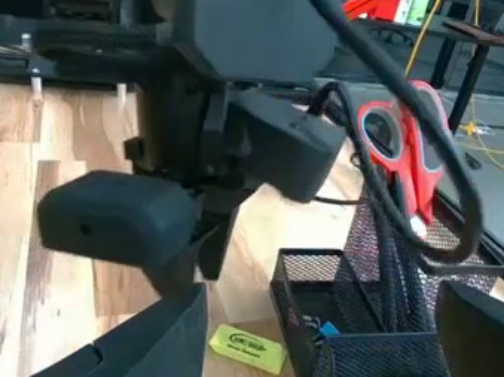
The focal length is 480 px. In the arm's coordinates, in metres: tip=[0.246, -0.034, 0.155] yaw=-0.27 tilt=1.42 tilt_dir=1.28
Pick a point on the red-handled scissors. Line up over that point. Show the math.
Red-handled scissors: pixel (388, 126)
Where the gripper would land: below the image
Gap right in the image ≈ 0.056 m
Gap up in the image ≈ 0.200 m
Image right, in the arm's axes = (cos(yaw), sin(yaw)) = (cos(-0.27), sin(-0.27)) = (0.964, -0.267)
Image up, in the arm's axes = (-sin(yaw), cos(yaw)) = (0.267, 0.964)
Move = gap right × image right + gap up × image up = 0.056 × (0.964, -0.267) + 0.200 × (0.267, 0.964) = (0.107, 0.178) m
New position = tip + move = (0.246, -0.034) + (0.107, 0.178) = (0.353, 0.144) m
Length of the move = √(0.107² + 0.178²) = 0.208 m
Lined up before moving (within 0.02 m)? 0.208 ≥ 0.02, so no
